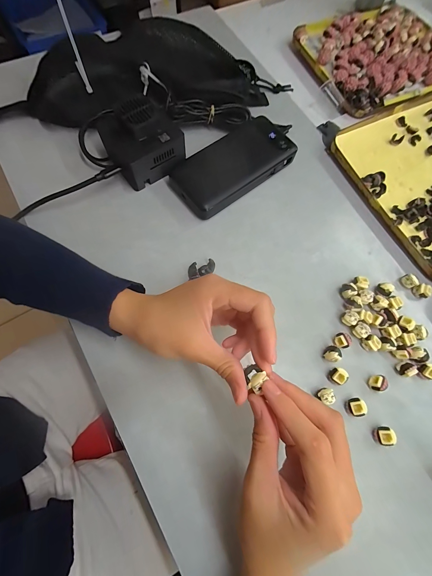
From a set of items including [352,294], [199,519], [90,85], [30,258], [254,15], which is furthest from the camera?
[254,15]

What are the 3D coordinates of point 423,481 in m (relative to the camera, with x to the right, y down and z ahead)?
(0.196, 0.183, 0.243)

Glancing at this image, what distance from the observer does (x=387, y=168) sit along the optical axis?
13.76 inches

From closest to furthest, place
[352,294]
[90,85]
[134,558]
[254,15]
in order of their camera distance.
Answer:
[352,294]
[90,85]
[134,558]
[254,15]

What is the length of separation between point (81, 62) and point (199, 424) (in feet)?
1.411

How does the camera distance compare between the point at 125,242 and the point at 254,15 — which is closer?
the point at 125,242

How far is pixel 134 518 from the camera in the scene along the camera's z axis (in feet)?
1.247

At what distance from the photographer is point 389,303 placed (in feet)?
0.931

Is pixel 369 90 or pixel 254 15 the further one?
pixel 254 15

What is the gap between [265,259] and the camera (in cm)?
30.3

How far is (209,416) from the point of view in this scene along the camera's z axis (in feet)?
0.823

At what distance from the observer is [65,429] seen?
41.9cm

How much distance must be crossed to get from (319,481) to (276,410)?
41 mm

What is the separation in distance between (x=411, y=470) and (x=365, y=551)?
0.082 m

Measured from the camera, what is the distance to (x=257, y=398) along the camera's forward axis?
0.175 meters

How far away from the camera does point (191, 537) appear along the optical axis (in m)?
0.219

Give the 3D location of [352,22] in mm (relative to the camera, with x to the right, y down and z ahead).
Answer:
(226, -440, 426)

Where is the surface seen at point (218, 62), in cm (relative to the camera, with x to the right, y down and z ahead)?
(0.4, -34.1, 38.9)

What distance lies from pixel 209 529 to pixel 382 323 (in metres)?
0.254

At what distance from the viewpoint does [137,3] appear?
1.326 meters

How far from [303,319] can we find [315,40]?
46.2 cm

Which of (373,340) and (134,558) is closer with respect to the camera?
(373,340)
